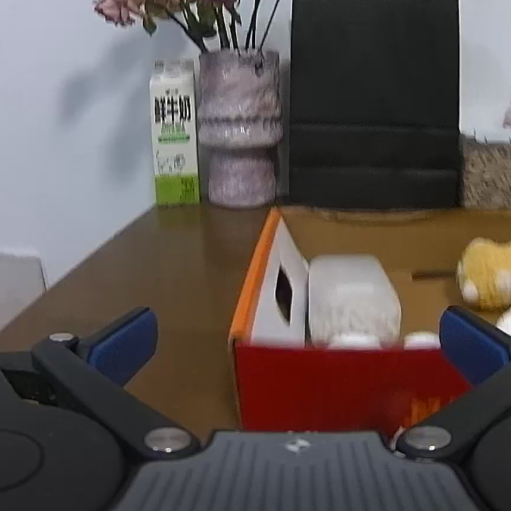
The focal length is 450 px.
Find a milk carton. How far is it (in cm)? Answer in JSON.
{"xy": [172, 80], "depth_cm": 66.6}
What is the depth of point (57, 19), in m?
0.743
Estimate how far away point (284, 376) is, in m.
0.203
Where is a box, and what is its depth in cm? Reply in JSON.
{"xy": [291, 385], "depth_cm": 20.5}
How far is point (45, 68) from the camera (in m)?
0.770
